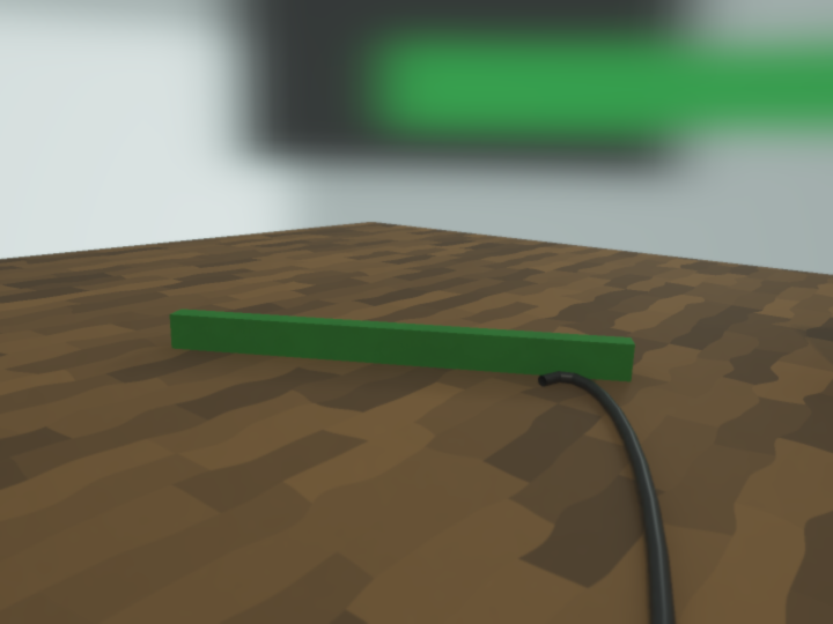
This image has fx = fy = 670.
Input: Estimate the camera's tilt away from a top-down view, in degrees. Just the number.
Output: 76
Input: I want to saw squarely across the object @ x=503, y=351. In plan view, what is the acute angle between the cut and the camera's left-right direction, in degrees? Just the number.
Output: 82
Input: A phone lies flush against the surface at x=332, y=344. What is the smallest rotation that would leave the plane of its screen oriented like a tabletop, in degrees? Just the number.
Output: 90
